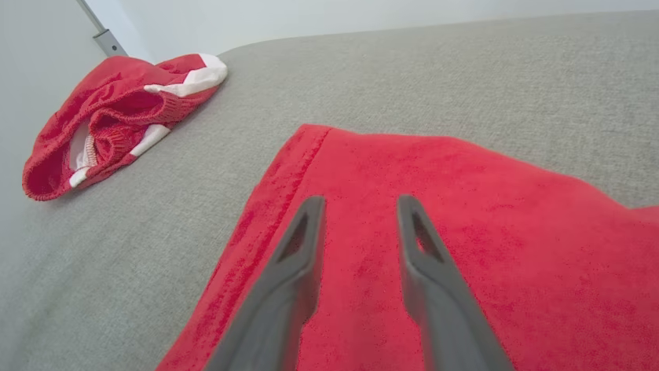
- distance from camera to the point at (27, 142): 930 mm.
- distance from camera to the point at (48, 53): 925 mm.
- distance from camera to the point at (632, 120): 169 mm.
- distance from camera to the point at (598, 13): 270 mm.
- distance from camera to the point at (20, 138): 919 mm.
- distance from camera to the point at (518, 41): 272 mm.
